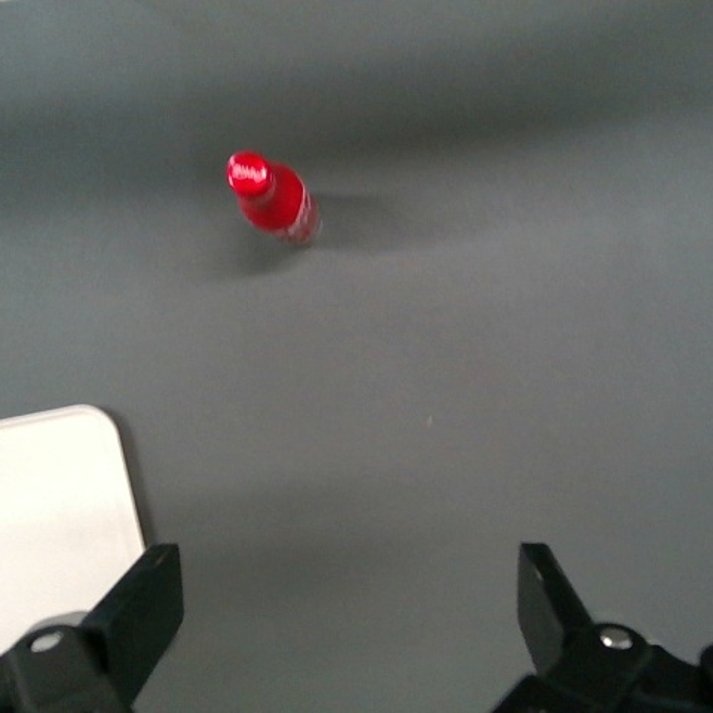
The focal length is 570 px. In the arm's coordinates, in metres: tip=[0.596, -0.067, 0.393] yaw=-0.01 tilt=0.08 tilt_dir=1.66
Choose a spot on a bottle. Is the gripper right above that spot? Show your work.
Bottle: pixel (272, 196)
Where the gripper would land: (375, 389)
Gap right in the picture ~ -0.065 m
Gap up in the picture ~ 0.150 m
Picture right, in the arm's axes = (cos(yaw), sin(yaw)) = (cos(-0.01), sin(-0.01)) = (1.000, -0.010)
Picture up, in the arm's axes = (-sin(yaw), cos(yaw)) = (0.010, 1.000)
Move = gap right * picture right + gap up * picture up = -0.065 * (1.000, -0.010) + 0.150 * (0.010, 1.000) = (-0.064, 0.151) m
New position = tip + move = (0.596, -0.067) + (-0.064, 0.151) = (0.532, 0.084) m
Distance to move = sqrt((-0.064)**2 + 0.151**2) = 0.164 m
Lined up (within 0.02 m)? 0.164 >= 0.02, so no
